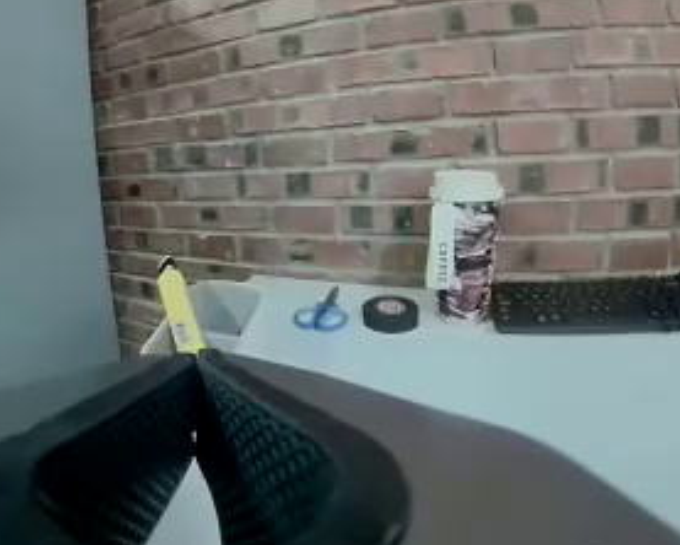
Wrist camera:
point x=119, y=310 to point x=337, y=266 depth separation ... 14.5 cm
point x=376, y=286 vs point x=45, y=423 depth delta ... 58.2 cm
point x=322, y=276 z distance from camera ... 65.7 cm
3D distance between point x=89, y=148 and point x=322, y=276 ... 50.5 cm
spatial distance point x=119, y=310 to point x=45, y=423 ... 86.5 cm
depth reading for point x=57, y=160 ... 49.4 cm
